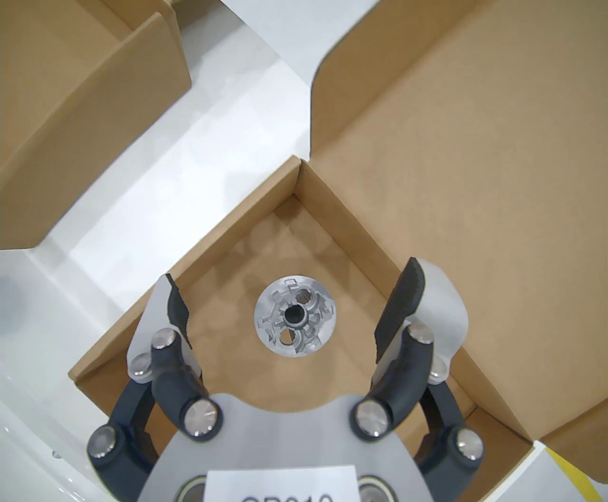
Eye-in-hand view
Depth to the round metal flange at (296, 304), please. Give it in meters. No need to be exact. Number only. 0.15
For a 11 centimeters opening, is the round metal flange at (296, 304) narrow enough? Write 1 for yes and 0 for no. 1
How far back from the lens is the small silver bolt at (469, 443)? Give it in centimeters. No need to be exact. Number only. 6
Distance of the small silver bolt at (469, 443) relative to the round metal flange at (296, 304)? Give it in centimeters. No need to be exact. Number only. 11
